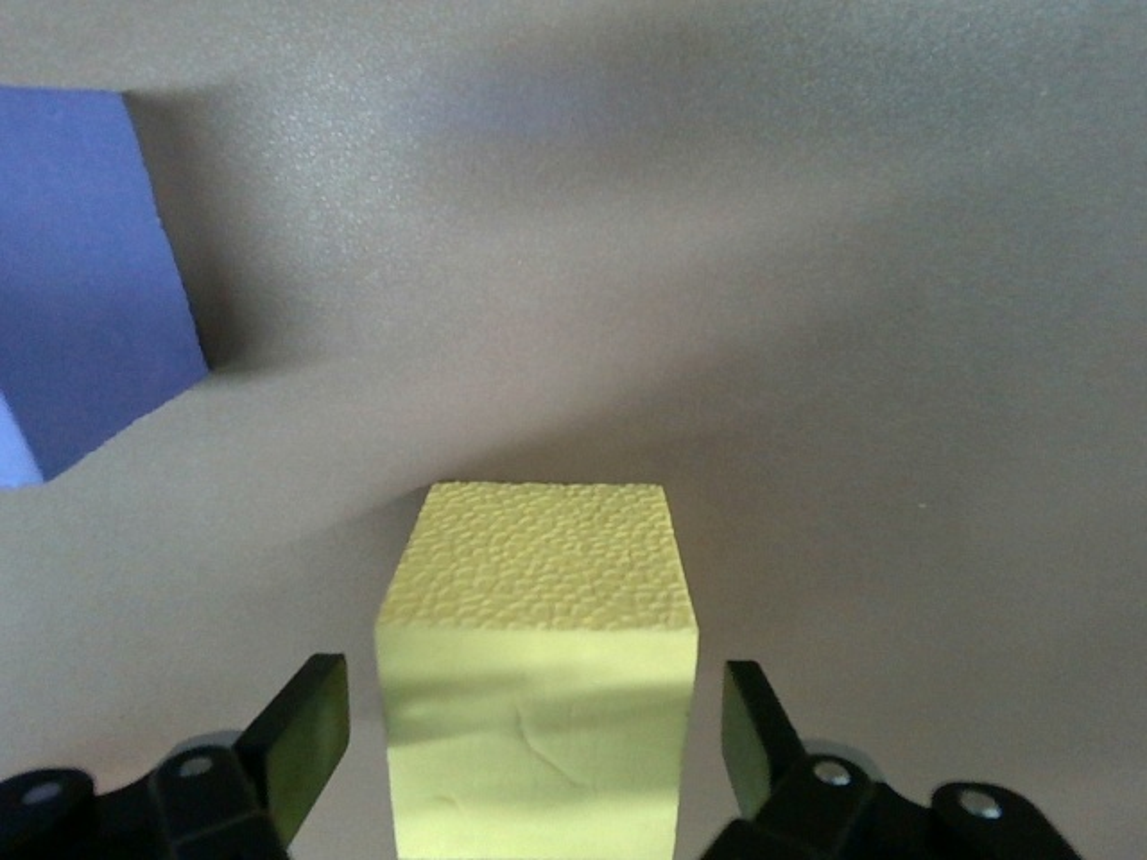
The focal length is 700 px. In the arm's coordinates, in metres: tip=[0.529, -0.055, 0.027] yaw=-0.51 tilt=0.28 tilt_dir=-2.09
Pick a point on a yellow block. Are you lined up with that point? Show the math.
Yellow block: pixel (536, 692)
Where the gripper would land: (535, 700)
Gap right in the picture ≈ 0.002 m
Gap up in the picture ≈ 0.024 m
Picture right, in the arm's axes = (cos(yaw), sin(yaw)) = (cos(-0.51), sin(-0.51)) = (0.873, -0.488)
Picture up, in the arm's axes = (-sin(yaw), cos(yaw)) = (0.488, 0.873)
Move = gap right * picture right + gap up * picture up = 0.002 * (0.873, -0.488) + 0.024 * (0.488, 0.873) = (0.013, 0.020) m
Goal = tip + move = (0.529, -0.055) + (0.013, 0.020) = (0.542, -0.035) m
Distance to move = sqrt(0.013^2 + 0.020^2) = 0.024 m
Lined up (within 0.02 m)? 0.024 >= 0.02, so no
